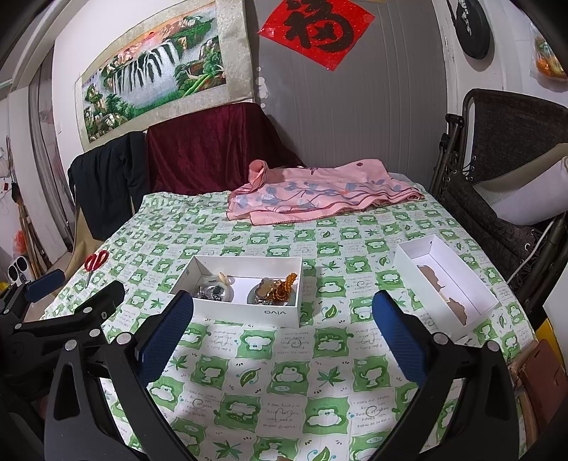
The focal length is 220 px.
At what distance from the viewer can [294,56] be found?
2.029 ft

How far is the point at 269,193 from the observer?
601 mm

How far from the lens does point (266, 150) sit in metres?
0.73

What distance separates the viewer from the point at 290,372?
212mm

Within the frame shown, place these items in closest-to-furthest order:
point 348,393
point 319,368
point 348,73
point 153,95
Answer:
1. point 348,393
2. point 319,368
3. point 348,73
4. point 153,95

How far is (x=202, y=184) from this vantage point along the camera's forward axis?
708mm

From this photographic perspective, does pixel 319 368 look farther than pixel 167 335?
Yes

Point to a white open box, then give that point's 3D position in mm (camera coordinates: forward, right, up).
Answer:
(248, 313), at (263, -43, -104)

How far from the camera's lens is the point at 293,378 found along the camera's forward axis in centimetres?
20.4

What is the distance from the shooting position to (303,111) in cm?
73.8

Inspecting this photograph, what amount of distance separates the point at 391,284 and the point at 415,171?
69.4cm

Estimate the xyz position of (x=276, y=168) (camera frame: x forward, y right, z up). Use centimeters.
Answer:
(78.9, -2.1, 23.5)

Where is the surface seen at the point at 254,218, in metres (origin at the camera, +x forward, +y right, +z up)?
(0.497, -0.065, 0.030)

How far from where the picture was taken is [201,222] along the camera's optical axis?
55.2 centimetres

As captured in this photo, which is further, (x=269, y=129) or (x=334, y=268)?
(x=269, y=129)

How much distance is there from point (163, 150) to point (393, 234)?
77.4 centimetres

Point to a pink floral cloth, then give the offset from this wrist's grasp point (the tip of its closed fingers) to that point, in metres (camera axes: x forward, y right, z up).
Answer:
[319,198], offset (0.408, 0.091, 0.120)

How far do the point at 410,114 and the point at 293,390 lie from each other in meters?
0.93

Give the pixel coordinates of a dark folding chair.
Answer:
(504, 170)

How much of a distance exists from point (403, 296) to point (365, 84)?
752 mm
